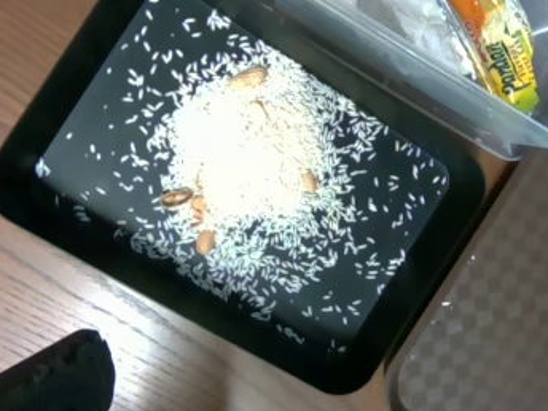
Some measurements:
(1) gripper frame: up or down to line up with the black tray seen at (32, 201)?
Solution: Down
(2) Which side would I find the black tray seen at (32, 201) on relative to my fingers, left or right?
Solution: Left
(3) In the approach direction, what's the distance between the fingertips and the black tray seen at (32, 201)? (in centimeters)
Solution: 21.9 cm
